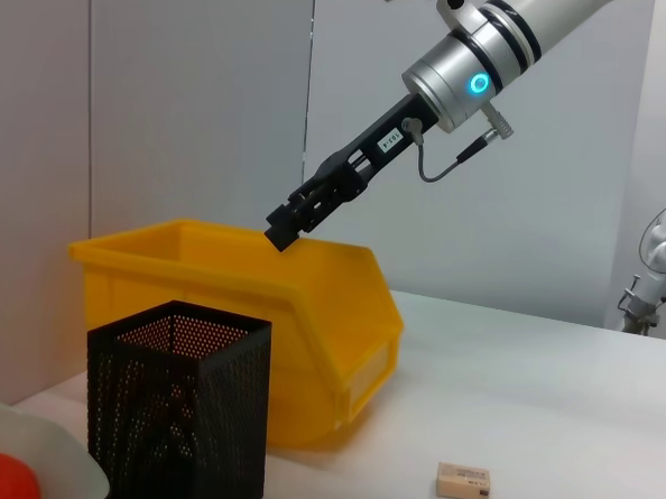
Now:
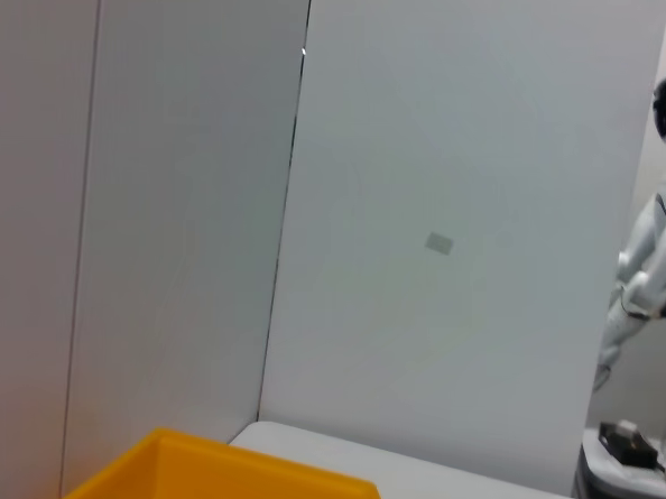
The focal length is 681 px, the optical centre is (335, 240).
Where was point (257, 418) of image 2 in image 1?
hidden
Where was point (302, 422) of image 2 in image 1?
hidden
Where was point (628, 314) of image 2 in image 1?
out of view
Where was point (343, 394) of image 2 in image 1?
[374, 245]
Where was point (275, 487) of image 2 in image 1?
[282, 258]
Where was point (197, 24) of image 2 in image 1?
out of view
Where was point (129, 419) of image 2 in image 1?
[156, 216]
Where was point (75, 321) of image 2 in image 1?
[92, 96]
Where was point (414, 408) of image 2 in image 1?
[442, 255]
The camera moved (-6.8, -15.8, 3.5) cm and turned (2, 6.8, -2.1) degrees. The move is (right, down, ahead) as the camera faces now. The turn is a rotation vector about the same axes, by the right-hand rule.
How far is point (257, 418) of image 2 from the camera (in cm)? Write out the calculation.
Match in image 1: hidden, so can't triangulate
Depth by eye ≈ 90.2 cm
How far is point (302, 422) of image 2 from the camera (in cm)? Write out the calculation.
Match in image 1: hidden, so can't triangulate
Depth by eye ≈ 89.1 cm
